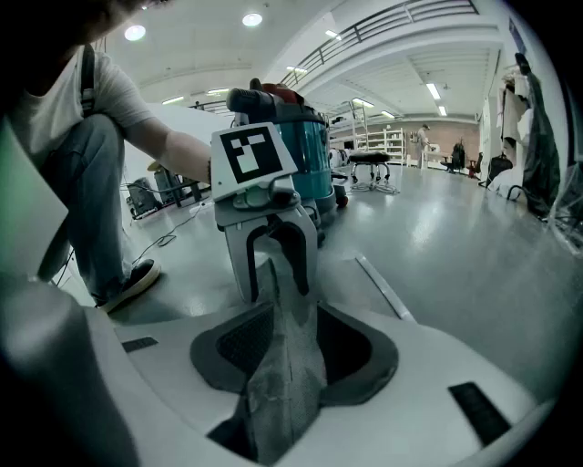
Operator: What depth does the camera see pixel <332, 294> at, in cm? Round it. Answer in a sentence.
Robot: Measured from the camera, pixel <332, 294> is 20 centimeters away.
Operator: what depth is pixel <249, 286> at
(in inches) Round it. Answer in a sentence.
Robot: The distance from the camera to pixel <249, 286> is 6 inches.
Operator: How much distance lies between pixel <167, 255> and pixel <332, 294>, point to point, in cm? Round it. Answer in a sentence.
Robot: The direct distance between pixel <167, 255> and pixel <332, 294> works out to 58 centimeters.
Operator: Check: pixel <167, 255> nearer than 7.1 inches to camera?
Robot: No.
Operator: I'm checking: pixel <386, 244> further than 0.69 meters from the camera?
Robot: No.
